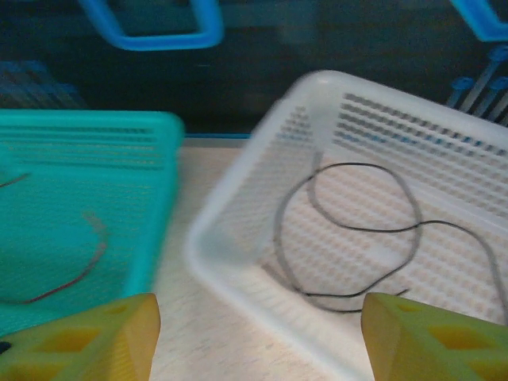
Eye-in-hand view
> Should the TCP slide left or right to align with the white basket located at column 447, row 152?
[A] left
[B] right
[B] right
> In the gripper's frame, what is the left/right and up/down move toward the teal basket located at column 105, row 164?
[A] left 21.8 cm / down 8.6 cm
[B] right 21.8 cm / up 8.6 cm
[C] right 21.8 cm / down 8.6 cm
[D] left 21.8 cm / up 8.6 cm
[A] left 21.8 cm / down 8.6 cm
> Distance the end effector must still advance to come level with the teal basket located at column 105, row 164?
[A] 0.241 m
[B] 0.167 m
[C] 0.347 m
[C] 0.347 m
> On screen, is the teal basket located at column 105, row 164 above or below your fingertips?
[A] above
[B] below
[A] above
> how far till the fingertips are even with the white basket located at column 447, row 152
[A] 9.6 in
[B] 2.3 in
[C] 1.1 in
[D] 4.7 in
[A] 9.6 in
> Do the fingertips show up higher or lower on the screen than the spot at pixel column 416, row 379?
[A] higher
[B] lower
[A] higher
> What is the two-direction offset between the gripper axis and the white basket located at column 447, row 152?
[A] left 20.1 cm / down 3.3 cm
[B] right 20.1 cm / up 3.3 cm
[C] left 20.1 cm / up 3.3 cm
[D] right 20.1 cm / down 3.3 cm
[D] right 20.1 cm / down 3.3 cm
